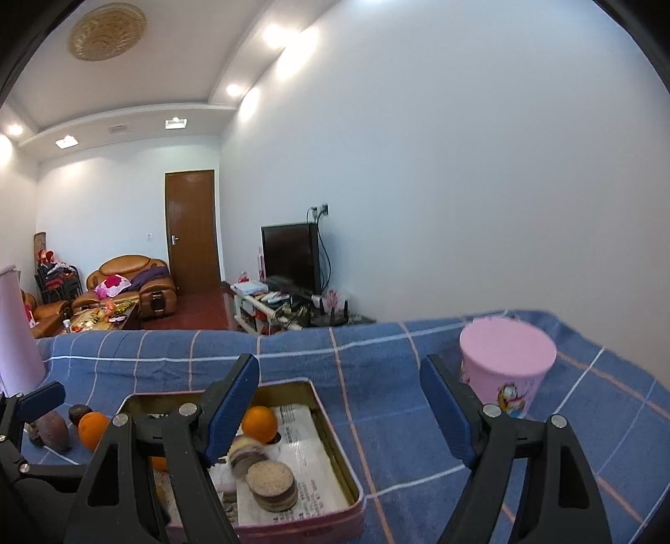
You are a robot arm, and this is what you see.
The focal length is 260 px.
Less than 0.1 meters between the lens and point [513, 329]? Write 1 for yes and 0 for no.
0

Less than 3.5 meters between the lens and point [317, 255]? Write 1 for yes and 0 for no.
1

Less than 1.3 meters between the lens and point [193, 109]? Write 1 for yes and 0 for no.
0

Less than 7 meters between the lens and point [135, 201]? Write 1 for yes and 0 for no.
1

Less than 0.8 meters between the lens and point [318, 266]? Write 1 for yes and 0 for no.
0

